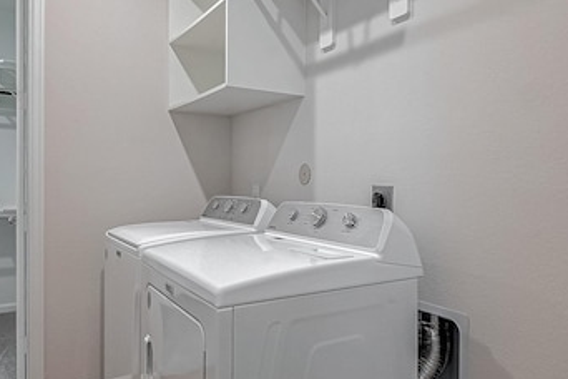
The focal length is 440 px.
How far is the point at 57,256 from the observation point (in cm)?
211

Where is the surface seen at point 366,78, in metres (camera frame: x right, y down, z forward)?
(0.31, -0.42, 1.65)

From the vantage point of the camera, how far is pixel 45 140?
2067 mm

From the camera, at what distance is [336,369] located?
1132 mm

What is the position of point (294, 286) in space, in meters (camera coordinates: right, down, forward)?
(0.02, 0.23, 1.06)

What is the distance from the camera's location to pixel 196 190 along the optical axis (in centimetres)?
253

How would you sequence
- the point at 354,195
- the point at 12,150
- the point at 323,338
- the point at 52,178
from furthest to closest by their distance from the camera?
the point at 12,150, the point at 52,178, the point at 354,195, the point at 323,338

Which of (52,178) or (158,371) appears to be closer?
(158,371)

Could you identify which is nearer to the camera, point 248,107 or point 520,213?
point 520,213

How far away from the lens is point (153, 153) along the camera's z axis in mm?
2386

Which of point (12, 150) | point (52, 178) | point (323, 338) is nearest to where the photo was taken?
point (323, 338)

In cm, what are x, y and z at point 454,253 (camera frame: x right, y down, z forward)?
(52, 20, 135)

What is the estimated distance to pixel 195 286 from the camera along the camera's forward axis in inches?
42.0

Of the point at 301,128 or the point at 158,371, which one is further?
the point at 301,128

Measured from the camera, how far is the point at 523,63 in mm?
1169

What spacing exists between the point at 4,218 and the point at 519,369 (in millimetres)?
3769

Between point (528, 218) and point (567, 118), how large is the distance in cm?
27

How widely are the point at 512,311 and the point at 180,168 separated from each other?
5.93ft

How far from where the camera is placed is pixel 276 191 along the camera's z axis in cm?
217

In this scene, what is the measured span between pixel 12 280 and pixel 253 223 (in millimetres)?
2796

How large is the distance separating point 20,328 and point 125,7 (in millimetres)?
1719

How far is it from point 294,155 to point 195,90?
777 millimetres

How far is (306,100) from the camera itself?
6.44 ft
